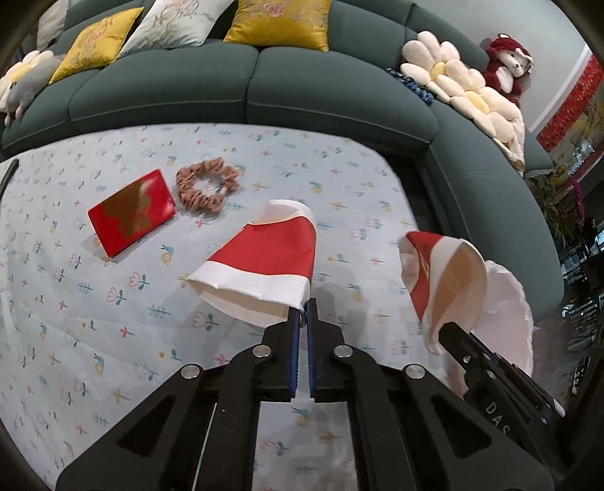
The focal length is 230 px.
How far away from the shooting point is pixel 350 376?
0.070 metres

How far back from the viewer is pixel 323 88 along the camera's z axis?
0.591 meters

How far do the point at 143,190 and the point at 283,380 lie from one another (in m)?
0.216

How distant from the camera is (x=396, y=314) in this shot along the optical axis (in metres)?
0.230

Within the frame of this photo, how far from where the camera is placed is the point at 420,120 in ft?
2.239

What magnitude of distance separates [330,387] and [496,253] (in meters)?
0.660

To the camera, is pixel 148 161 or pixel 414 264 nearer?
pixel 414 264

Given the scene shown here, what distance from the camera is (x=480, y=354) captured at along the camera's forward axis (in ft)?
0.335

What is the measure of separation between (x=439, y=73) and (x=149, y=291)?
146.6cm

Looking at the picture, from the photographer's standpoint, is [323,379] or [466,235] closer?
[323,379]

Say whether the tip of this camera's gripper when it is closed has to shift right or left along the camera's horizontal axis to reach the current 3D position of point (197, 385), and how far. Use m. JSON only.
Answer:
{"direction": "left", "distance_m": 0.034}

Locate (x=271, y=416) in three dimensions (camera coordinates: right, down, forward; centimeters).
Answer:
(-2.6, 14.5, 15.7)

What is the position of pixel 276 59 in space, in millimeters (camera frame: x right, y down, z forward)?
(-91, -645, 613)

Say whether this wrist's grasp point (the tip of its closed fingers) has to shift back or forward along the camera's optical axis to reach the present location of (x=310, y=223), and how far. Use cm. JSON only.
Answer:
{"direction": "forward", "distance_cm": 2.9}

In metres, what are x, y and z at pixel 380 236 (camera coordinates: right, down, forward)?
(0.095, -0.011, 0.274)

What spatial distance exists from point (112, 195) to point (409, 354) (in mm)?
341

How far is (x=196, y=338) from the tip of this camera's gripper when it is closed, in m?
0.112

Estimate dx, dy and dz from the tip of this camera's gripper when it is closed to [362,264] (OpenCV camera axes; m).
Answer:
(0.065, -0.014, 0.118)

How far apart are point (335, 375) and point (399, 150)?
0.913 meters

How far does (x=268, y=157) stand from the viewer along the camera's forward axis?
294 mm

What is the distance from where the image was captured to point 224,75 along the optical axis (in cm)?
52.6

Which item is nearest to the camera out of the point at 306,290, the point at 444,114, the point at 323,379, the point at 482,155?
the point at 323,379

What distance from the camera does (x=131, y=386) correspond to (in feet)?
0.441

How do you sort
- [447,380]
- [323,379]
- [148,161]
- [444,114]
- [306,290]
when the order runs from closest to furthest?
1. [323,379]
2. [306,290]
3. [447,380]
4. [148,161]
5. [444,114]

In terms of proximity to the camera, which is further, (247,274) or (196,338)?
(196,338)

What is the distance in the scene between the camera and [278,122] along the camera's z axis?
653 millimetres

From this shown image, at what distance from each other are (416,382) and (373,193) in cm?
28.0
